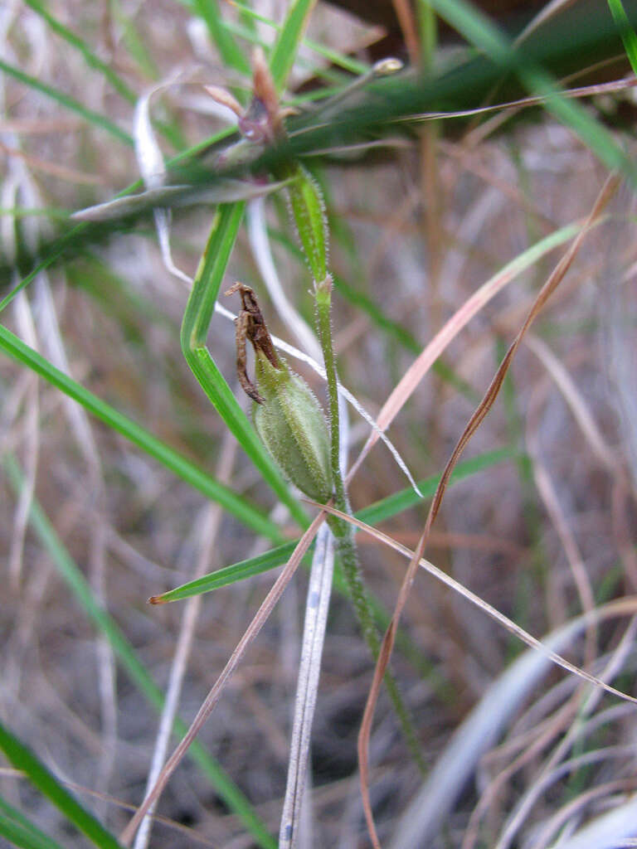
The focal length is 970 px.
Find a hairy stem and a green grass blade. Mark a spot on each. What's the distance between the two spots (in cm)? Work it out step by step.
Hairy stem: pixel (346, 530), depth: about 9.1 cm
Green grass blade: pixel (362, 515), depth: about 9.7 cm
Difference in the image plane: about 0.2 cm
Depth difference = 9.7 - 9.1 = 0.6 cm
Straight-line distance = sqrt(difference in the image plane^2 + depth difference^2) = sqrt(0.2^2 + 0.6^2) = 0.6 cm
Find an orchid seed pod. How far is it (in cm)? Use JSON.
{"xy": [282, 405], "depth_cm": 8.4}
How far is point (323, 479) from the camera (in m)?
0.086
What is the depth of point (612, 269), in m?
0.114
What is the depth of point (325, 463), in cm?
8.5
